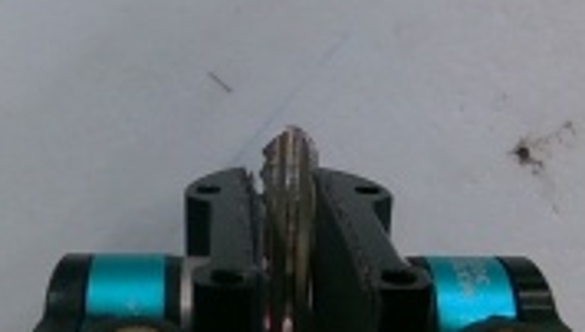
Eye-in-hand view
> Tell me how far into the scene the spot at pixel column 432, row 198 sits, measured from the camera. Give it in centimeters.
Approximately 13.2 cm.
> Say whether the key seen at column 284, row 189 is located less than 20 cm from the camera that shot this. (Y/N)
Y
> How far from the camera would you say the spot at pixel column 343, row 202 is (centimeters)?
Depth: 9.7 cm.
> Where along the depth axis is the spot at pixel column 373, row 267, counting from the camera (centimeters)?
Its depth is about 8.2 cm.
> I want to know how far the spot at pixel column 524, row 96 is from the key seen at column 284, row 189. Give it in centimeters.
Around 5.8 cm.
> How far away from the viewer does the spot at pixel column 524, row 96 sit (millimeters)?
Roughly 138 mm from the viewpoint.
